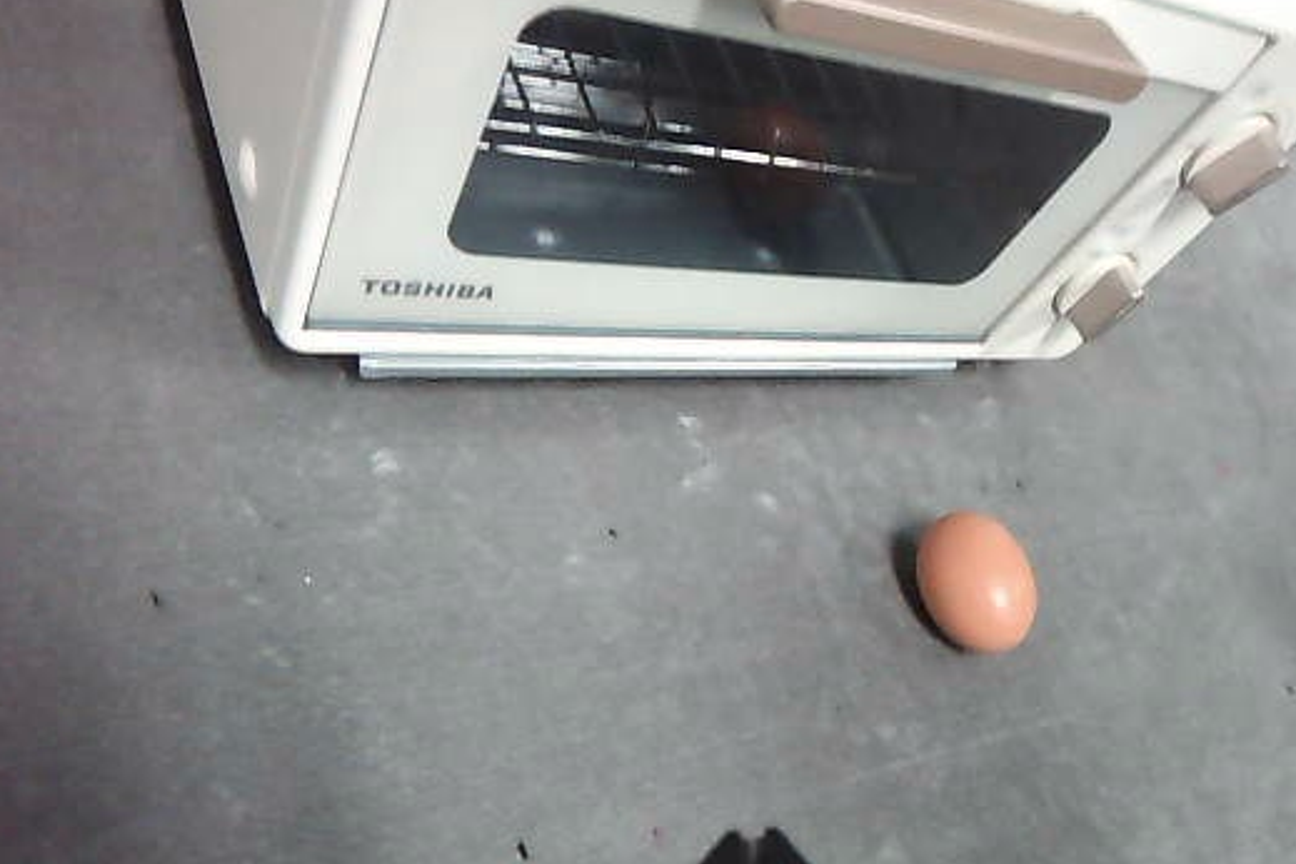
will need to grip the egg at (972, 568), how wide is it
Give it in m. Just the number.
=> 0.047
Which is nearest the camera out of the egg at (972, 568) and the beige handle?
=> beige handle
